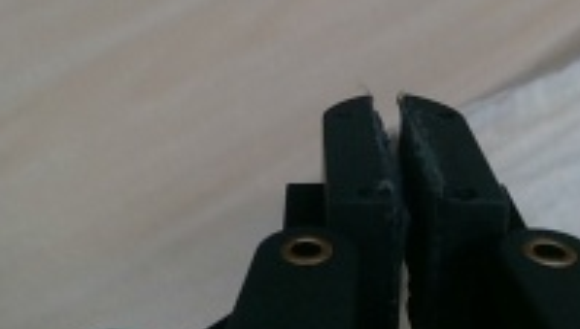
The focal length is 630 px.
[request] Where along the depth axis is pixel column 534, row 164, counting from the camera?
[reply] Roughly 0.20 metres from the viewpoint.
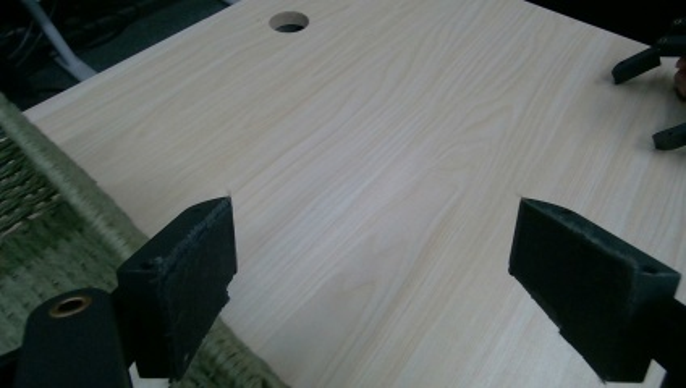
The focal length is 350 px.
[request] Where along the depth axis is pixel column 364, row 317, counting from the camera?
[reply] Roughly 0.24 metres from the viewpoint.
